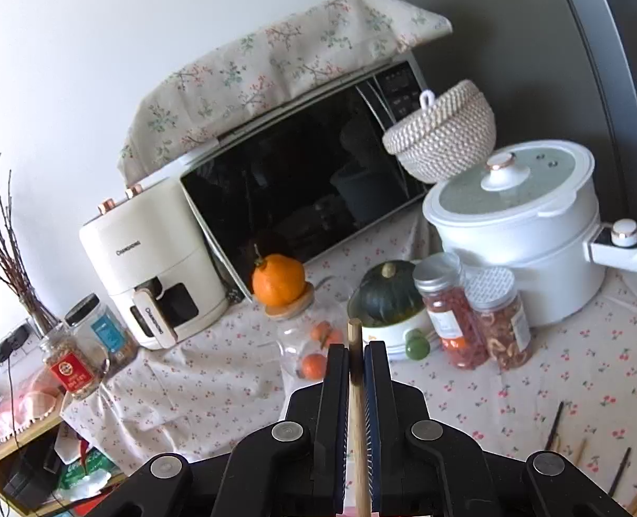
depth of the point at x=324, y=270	0.726 meters
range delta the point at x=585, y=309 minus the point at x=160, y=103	-0.118 meters
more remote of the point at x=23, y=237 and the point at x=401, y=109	the point at x=23, y=237
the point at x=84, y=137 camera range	0.826 meters
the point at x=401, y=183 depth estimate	0.704 meters
